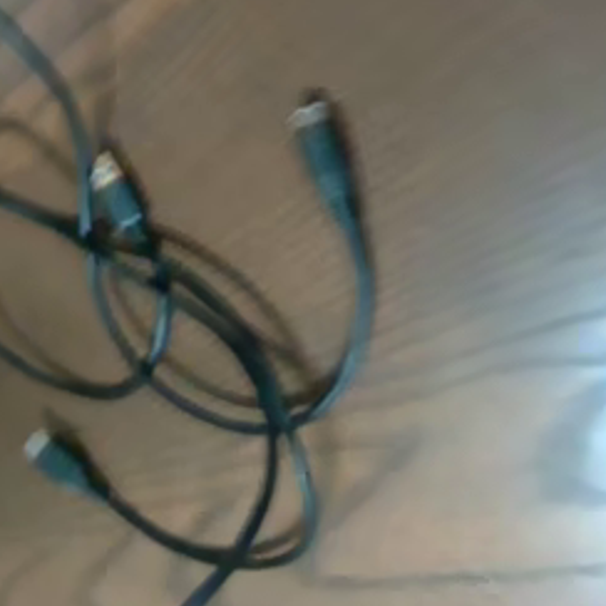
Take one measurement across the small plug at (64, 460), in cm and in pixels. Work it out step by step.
True size ≈ 4.9 cm
Edge pixels: (37, 433), (102, 498)
Apparent size = √((102 - 37)² + (498 - 433)²) = 92 px
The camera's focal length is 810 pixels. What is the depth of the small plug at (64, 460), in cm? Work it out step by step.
Distance from the camera = focal length · true size / apparent size = 810 · 4.9 / 92 = 43.1 cm
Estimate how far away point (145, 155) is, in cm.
33.5
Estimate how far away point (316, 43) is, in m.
0.27
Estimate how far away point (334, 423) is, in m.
0.33
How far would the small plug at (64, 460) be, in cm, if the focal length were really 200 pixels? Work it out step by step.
Distance from the camera = focal length · true size / apparent size = 200 · 4.9 / 92 = 10.7 cm
